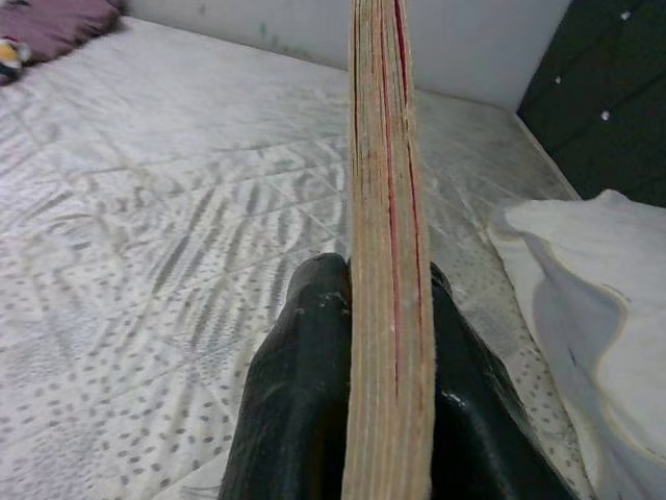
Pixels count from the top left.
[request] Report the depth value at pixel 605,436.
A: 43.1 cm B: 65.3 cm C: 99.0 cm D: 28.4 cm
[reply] A
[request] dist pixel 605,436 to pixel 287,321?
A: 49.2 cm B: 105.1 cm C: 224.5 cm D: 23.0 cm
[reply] A
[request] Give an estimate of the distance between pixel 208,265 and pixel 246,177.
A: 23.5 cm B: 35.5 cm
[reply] A
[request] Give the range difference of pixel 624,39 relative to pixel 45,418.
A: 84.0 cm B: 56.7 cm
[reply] B
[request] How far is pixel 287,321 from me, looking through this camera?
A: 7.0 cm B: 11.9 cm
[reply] A
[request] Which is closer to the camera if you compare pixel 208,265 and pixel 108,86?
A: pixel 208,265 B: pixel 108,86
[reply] A
